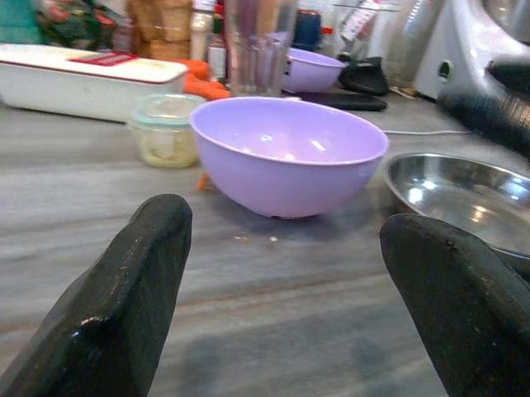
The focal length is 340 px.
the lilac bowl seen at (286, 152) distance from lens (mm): 295
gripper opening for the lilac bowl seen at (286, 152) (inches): 4.5
